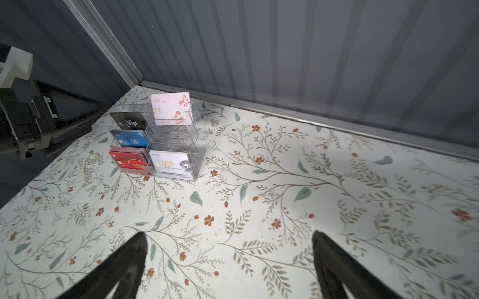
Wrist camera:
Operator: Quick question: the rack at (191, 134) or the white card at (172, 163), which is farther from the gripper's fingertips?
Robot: rack
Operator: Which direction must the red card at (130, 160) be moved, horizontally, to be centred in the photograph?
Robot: right
